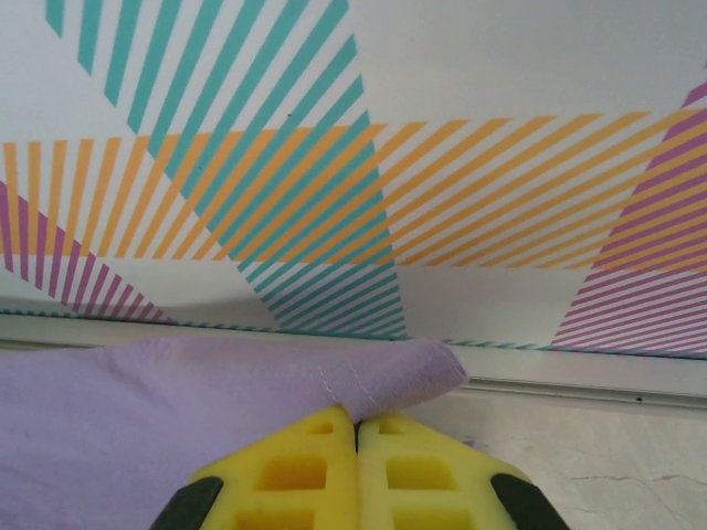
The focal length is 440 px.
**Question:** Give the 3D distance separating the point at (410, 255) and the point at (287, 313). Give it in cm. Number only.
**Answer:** 10.9

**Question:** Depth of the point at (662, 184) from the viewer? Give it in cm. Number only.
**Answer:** 14.3

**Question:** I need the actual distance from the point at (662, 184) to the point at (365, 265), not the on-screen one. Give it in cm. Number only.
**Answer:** 12.4

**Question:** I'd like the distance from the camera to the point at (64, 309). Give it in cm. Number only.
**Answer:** 33.7

